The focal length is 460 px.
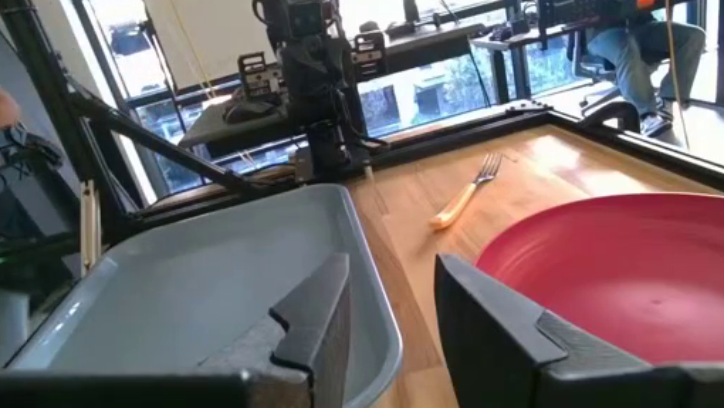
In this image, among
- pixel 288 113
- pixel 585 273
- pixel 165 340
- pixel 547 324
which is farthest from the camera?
pixel 288 113

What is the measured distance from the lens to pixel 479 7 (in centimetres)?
314.2

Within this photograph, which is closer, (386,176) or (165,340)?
(165,340)

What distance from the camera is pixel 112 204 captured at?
28.34 inches

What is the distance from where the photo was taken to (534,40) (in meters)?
2.297

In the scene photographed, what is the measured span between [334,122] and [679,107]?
2.762 metres

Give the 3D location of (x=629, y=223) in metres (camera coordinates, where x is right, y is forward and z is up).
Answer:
(0.239, 0.413, -0.018)

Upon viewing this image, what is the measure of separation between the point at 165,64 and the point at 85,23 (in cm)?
61.9

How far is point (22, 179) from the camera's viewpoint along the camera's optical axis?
0.825 m

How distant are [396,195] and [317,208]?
0.116 meters

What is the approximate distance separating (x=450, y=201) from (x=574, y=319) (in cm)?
24.9

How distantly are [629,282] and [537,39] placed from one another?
2.232 meters

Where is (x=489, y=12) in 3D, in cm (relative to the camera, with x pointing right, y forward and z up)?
(88.0, 316.6, 133.0)

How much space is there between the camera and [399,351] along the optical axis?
1.073 ft

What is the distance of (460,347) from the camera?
8.8cm

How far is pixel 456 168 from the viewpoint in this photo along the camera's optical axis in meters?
0.678

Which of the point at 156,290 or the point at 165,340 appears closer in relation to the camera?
the point at 165,340

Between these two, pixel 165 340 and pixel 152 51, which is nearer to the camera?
pixel 165 340

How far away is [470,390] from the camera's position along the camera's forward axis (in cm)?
8.4

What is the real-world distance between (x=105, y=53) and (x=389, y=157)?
3146 millimetres

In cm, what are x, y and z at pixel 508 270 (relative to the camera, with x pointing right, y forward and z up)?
(12.4, 39.1, -5.6)

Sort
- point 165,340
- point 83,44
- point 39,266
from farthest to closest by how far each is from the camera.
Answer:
point 83,44
point 39,266
point 165,340

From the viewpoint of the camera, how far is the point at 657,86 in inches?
110.86
